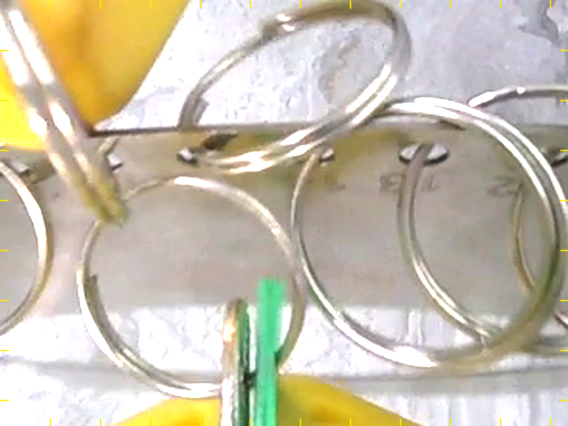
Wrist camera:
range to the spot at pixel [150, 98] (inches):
12
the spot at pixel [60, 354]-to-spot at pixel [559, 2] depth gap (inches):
3
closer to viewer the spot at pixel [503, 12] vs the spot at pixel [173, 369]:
spot at pixel [173, 369]
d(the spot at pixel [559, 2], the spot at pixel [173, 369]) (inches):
9
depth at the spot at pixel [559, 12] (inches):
12
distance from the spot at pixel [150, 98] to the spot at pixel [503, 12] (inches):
6
